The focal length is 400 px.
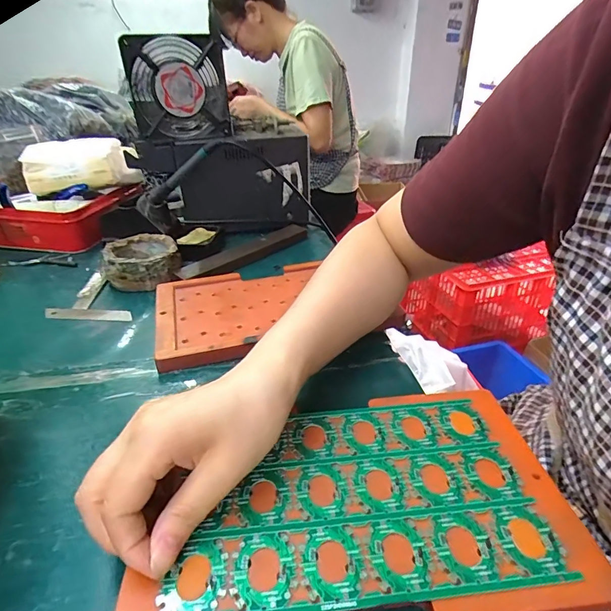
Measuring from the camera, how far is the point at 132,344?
378 millimetres

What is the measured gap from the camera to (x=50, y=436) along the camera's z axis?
28.9cm

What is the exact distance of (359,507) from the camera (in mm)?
227

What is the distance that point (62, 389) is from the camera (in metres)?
0.331

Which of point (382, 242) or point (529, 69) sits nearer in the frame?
point (529, 69)

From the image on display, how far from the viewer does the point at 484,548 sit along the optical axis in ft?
0.678

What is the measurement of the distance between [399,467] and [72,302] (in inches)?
15.11

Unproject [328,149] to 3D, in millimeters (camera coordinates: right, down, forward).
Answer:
(72, -486, 1248)

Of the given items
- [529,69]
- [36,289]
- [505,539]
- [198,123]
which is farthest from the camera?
[198,123]

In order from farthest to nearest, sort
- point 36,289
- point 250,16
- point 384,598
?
point 250,16 > point 36,289 > point 384,598

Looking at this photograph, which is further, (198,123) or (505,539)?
(198,123)

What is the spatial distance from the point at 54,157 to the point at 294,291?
41.1 centimetres

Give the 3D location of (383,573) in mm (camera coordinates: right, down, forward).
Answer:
(38, 132, 198)

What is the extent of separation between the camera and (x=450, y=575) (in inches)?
7.74

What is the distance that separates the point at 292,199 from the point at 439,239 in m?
0.325

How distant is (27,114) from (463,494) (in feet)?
2.880

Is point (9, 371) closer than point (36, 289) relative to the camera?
Yes

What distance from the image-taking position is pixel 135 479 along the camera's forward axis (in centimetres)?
18.9

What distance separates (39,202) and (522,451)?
0.664 meters

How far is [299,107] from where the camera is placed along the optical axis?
119.5cm

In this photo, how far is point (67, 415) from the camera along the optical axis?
307 millimetres

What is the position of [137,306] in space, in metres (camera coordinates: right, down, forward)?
(-0.184, 0.001, 0.438)

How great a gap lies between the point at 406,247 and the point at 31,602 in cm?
34.1
